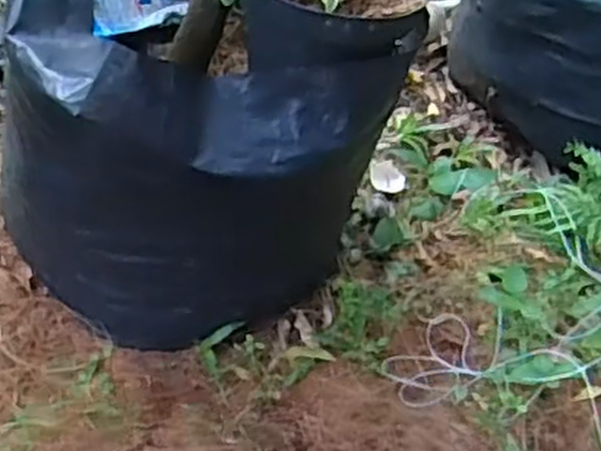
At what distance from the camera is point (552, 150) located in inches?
38.13

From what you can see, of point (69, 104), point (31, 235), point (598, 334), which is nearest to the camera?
point (69, 104)

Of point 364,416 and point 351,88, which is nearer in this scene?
point 351,88

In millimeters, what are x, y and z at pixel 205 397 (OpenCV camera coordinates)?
(-87, 156, 764)

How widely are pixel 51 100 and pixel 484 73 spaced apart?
57.3cm

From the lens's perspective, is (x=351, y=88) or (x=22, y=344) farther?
(x=22, y=344)

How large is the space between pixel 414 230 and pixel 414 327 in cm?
13.5

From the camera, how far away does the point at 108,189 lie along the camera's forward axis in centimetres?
63.3

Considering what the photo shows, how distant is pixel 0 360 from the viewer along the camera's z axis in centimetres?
74.1

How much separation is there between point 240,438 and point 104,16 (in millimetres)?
386

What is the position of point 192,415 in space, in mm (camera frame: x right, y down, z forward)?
(-97, 169, 750)

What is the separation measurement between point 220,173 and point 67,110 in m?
0.12

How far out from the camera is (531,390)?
0.80m

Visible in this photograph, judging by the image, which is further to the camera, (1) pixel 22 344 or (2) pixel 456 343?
(2) pixel 456 343

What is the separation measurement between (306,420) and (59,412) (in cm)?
21.7

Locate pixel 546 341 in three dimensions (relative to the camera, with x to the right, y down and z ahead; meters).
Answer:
(0.235, 0.112, 0.835)

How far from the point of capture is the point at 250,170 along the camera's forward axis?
0.62 m

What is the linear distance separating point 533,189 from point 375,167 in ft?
0.57

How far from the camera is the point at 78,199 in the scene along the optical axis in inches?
25.95

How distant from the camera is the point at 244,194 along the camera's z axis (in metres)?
0.64

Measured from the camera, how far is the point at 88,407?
0.73m

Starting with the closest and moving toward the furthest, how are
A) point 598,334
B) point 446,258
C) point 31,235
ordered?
point 31,235 → point 598,334 → point 446,258

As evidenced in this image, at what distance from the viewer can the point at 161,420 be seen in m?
0.74
